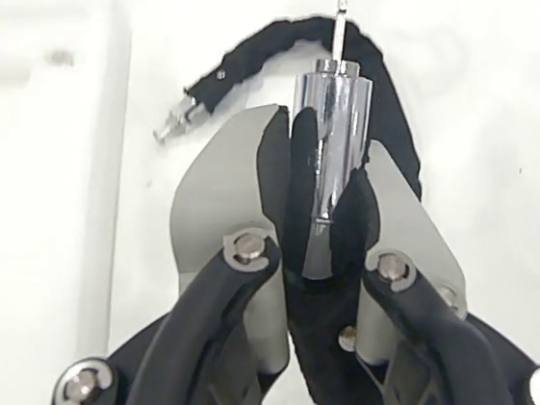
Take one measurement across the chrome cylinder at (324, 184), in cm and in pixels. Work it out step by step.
Actual size ~ 5.7 cm
Opposite edges: (316, 278), (336, 60)
Size in pixels = sqrt((336 - 316)**2 + (278 - 60)**2) = 219 px
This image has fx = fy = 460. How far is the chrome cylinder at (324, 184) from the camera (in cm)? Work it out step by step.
Distance = focal length * actual size / size in pixels = 460 * 5.7 / 219 = 12.0 cm
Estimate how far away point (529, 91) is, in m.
0.347
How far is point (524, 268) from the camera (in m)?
0.285
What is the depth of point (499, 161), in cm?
31.8
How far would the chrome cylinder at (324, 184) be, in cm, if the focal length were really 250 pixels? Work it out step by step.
Distance = focal length * actual size / size in pixels = 250 * 5.7 / 219 = 6.5 cm
